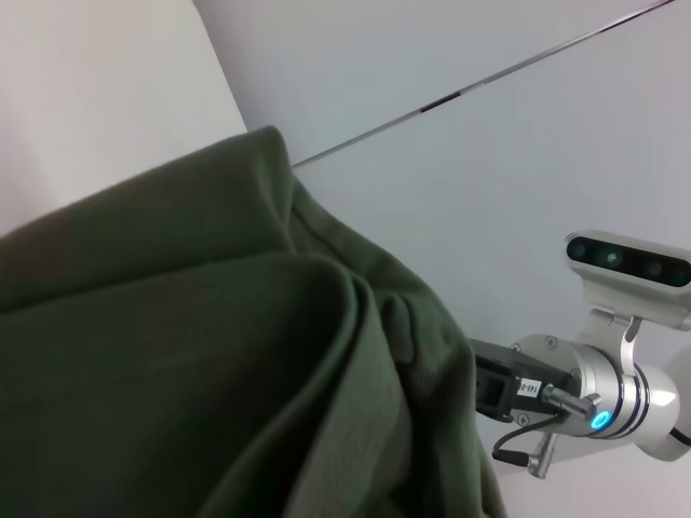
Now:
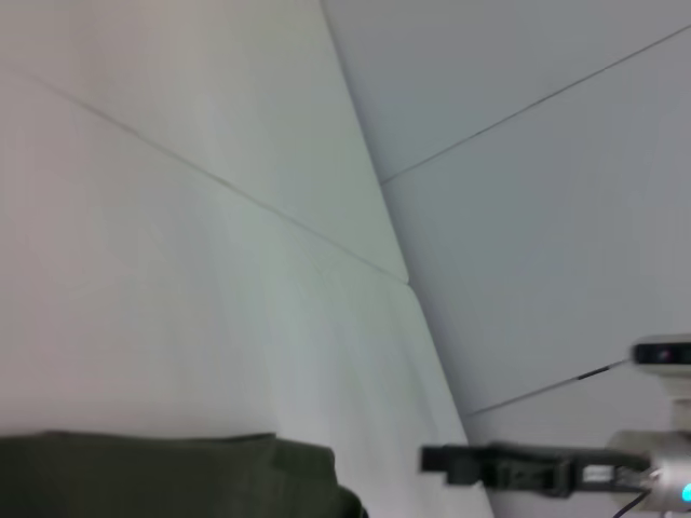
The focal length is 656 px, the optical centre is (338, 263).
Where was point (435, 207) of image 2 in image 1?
out of view
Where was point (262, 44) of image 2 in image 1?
out of view
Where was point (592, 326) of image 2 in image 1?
[440, 34]
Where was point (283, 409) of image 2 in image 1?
out of view
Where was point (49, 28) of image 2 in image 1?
out of view
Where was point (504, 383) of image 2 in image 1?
[325, 125]
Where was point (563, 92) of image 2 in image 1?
out of view
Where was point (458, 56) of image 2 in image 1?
out of view
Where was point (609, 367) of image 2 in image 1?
[461, 92]
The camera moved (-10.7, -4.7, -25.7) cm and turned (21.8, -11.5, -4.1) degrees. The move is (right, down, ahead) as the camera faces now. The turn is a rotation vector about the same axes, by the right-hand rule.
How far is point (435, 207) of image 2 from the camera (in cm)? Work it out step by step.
Match in image 1: out of view, so can't triangulate
Estimated depth ≈ 98.8 cm
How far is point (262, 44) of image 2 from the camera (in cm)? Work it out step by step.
Match in image 1: out of view, so can't triangulate
Estimated depth ≈ 80.4 cm
